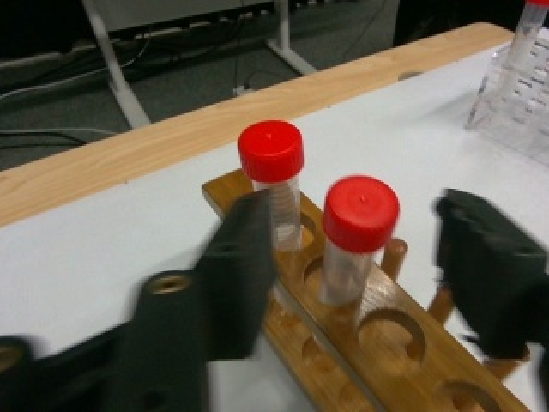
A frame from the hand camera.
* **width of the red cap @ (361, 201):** 19 mm
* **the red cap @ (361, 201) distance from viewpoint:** 100 mm
